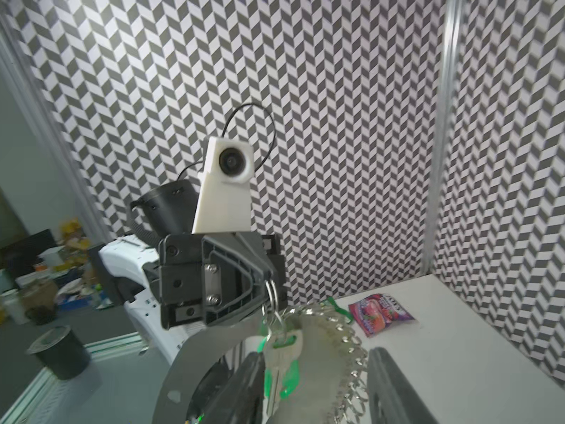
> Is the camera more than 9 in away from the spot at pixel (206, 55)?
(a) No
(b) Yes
(b)
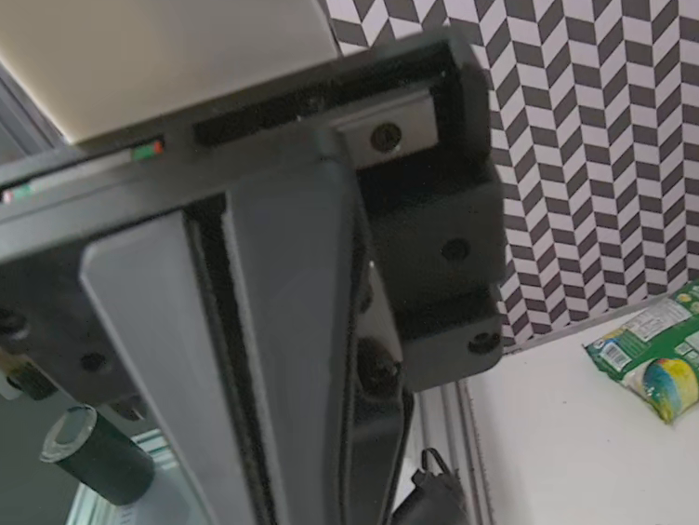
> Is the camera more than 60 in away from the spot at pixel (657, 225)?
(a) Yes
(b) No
(b)
